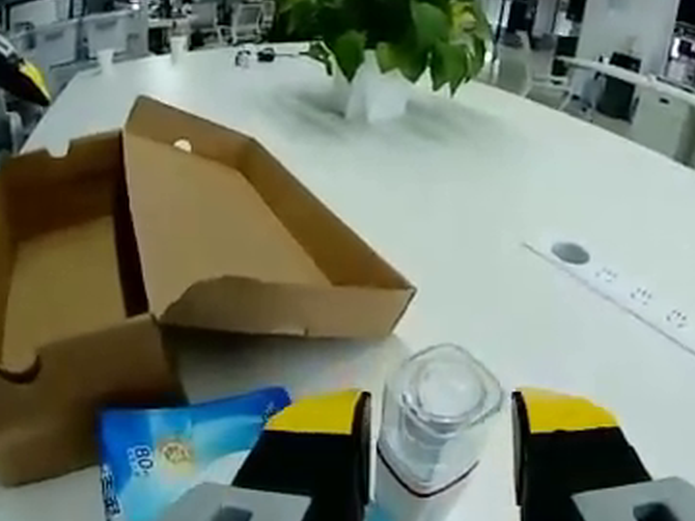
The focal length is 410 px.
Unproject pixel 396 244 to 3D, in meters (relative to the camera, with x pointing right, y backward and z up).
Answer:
(0.045, -0.373, 0.015)

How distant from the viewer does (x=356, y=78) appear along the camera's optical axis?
24.66 inches

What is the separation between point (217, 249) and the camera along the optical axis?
258 mm

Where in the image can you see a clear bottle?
(435, 425)

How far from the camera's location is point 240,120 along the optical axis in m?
0.660

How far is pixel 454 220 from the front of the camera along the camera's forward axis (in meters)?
0.408

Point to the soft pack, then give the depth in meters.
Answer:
(178,454), 0.156 meters

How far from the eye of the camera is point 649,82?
2268 millimetres

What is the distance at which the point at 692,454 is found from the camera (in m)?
0.169

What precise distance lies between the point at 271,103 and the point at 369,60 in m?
0.242

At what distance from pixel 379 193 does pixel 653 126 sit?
2.819m

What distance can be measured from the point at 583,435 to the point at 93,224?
0.451 metres

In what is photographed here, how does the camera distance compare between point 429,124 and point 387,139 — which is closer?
point 387,139

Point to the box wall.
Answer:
(14, 396)

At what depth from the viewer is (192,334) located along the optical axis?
0.896 feet

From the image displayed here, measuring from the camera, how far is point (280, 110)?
0.710 m

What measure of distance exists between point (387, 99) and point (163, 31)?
529.9 centimetres

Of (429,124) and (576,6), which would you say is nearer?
(429,124)

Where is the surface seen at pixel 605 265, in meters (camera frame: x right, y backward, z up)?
(0.249, -0.341, -0.010)

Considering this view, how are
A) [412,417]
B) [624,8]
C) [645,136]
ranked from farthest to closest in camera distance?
[624,8] > [645,136] > [412,417]
